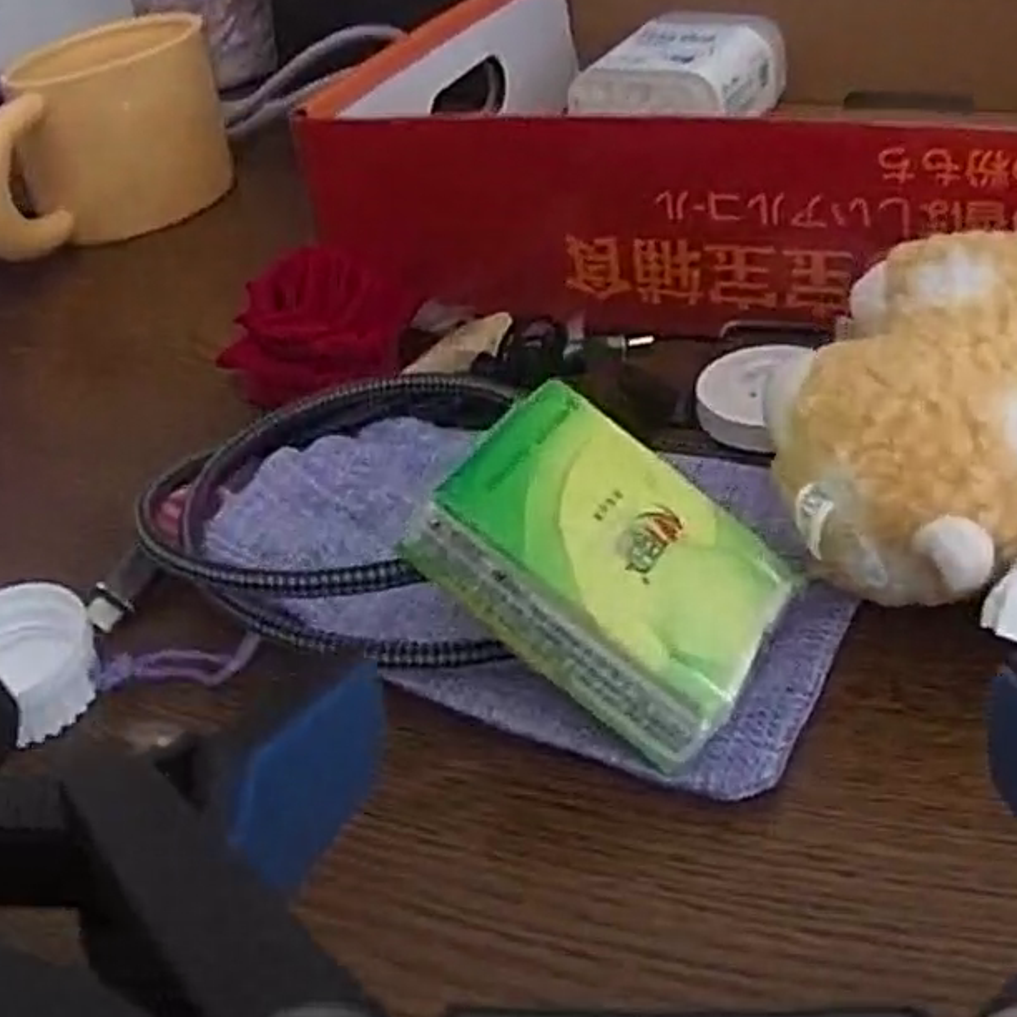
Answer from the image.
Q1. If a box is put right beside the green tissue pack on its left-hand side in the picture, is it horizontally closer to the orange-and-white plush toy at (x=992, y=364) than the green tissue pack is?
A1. no

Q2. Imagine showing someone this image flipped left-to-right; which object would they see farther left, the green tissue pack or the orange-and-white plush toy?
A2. the orange-and-white plush toy

